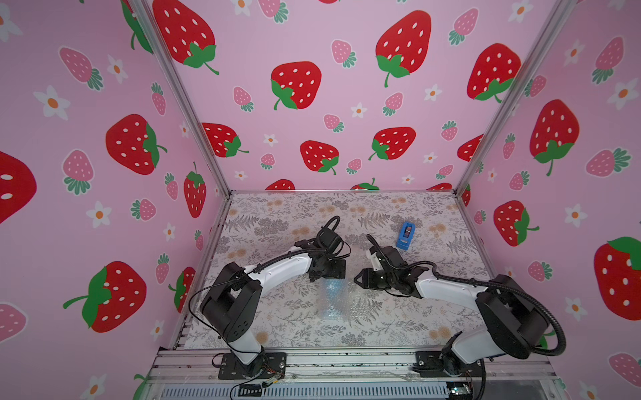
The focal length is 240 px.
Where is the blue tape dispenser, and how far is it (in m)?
(406, 235), 1.028 m
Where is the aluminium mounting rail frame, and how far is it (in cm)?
(182, 367), 76.3 cm
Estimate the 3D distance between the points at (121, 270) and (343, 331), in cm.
67.3
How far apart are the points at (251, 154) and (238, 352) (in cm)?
81.7
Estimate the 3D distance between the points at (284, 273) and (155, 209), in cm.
52.0
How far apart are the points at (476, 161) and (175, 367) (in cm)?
140.4
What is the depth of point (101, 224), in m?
0.590
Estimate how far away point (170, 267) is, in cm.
83.6
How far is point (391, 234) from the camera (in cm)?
108.2
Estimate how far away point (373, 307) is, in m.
0.875
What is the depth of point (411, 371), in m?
0.740
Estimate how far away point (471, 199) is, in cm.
119.1
